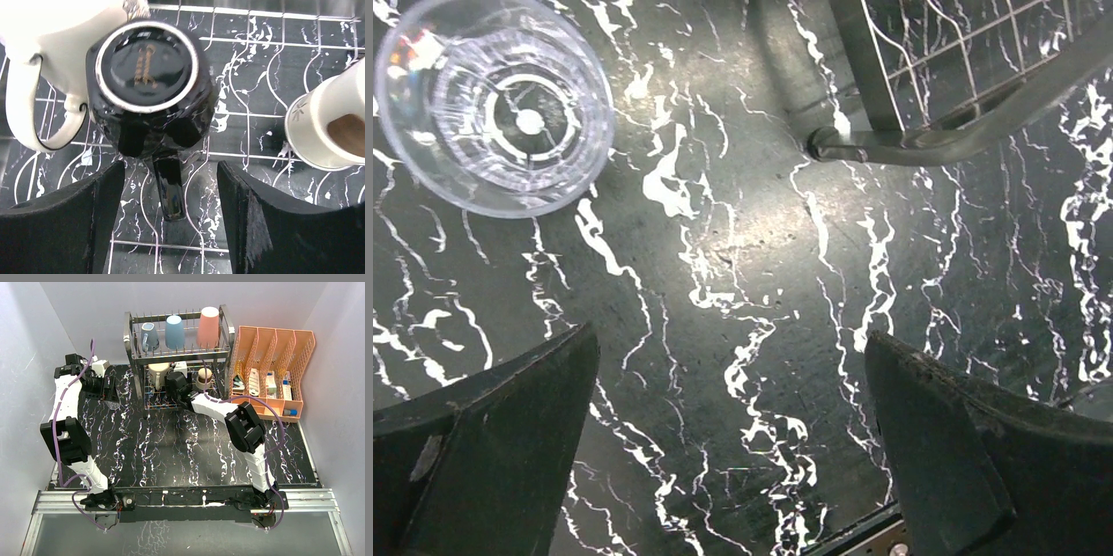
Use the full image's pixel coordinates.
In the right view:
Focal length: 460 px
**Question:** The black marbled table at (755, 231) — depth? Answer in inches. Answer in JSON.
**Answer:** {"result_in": 12.3}

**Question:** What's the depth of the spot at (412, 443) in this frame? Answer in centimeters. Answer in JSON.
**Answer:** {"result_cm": 6.4}

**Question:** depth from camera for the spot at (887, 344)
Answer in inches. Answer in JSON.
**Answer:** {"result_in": 4.9}

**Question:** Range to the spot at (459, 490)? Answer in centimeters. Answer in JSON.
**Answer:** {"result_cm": 7.5}

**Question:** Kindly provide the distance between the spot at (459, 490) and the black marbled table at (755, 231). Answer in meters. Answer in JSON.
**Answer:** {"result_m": 0.254}

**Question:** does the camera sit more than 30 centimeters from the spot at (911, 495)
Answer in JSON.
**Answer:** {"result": false}

